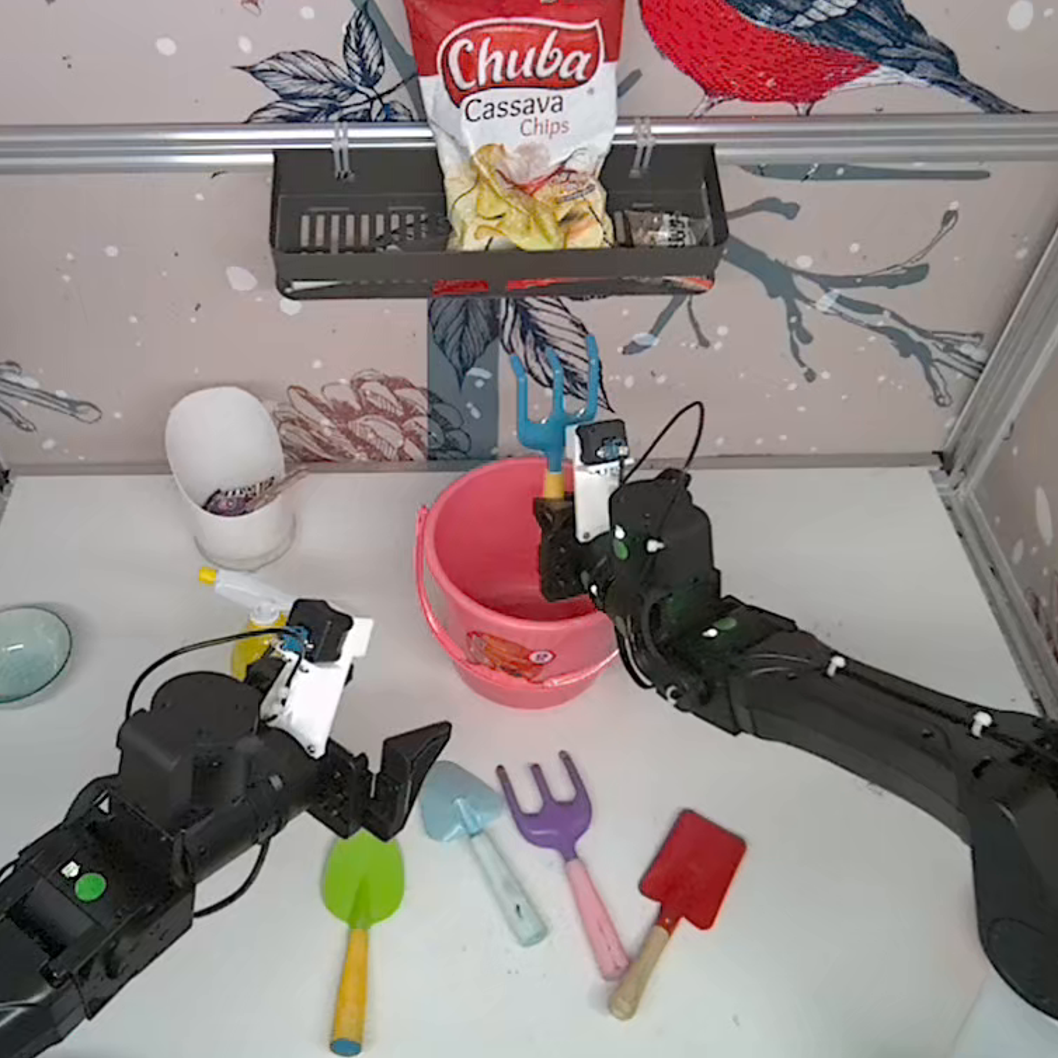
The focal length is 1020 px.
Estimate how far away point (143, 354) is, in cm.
116.7
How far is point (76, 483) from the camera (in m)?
1.256
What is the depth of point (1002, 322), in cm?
113.6
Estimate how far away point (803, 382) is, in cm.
122.2
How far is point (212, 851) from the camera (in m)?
0.577
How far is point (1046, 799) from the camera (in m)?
0.480
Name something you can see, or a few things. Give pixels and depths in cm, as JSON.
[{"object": "red spade wooden handle", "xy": [692, 862], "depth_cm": 91.3}, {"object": "purple fork pink handle", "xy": [563, 822], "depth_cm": 93.3}, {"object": "red cassava chips bag", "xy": [522, 103], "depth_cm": 83.5}, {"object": "white paper cup", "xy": [221, 438], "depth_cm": 108.1}]
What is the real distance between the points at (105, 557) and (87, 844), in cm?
62.8
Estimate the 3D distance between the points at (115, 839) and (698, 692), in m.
0.373
